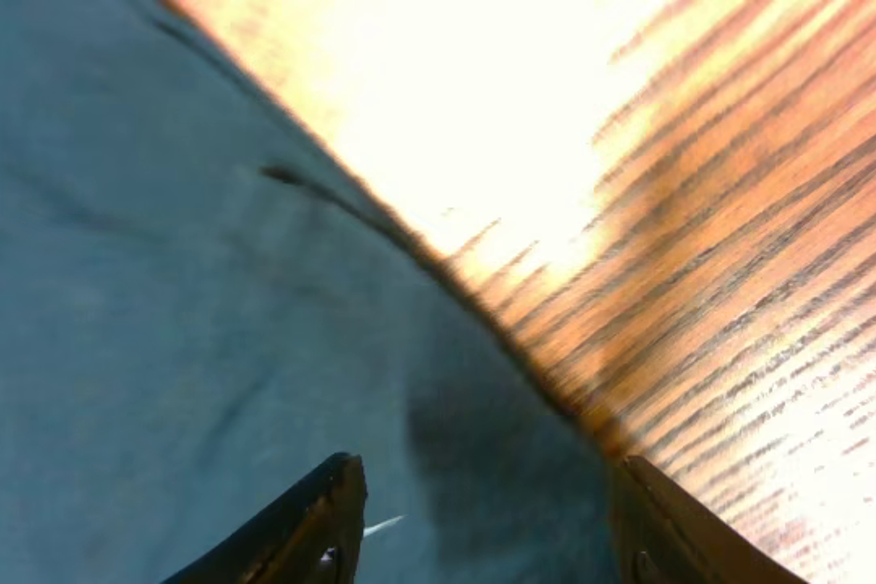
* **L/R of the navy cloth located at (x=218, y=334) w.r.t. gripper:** left
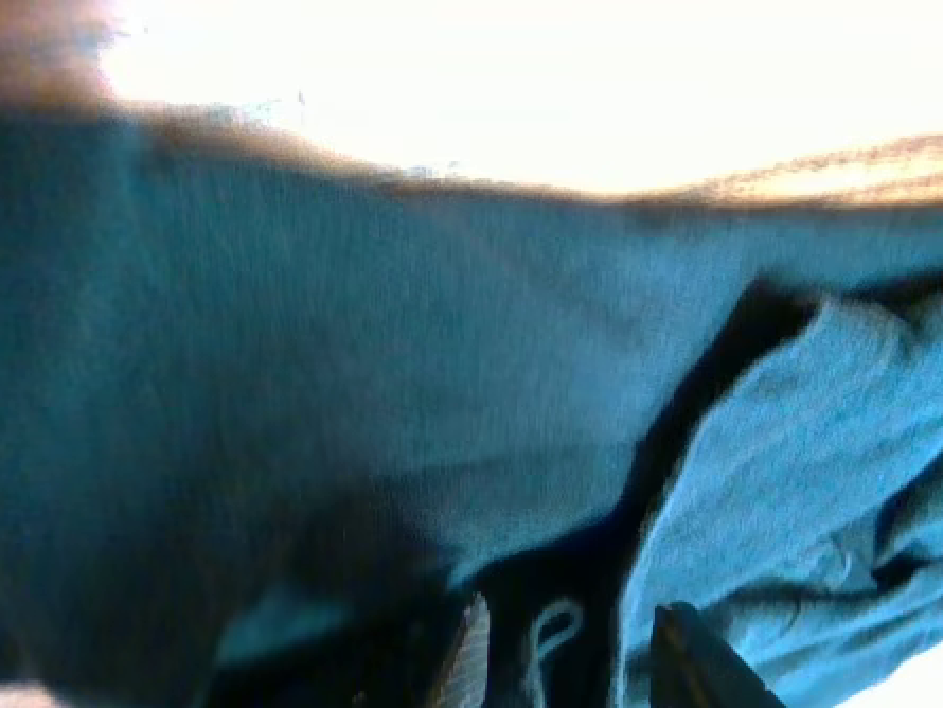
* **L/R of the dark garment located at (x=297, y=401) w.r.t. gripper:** left
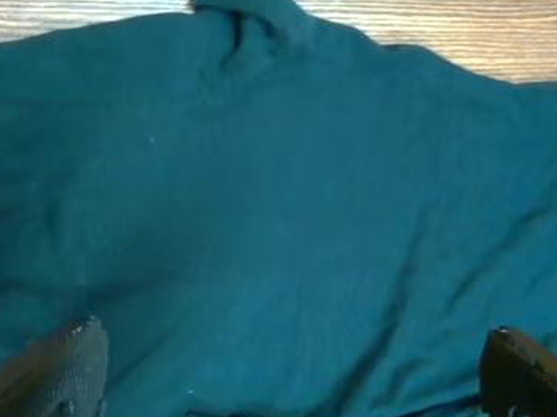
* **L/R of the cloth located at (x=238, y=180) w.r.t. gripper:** left
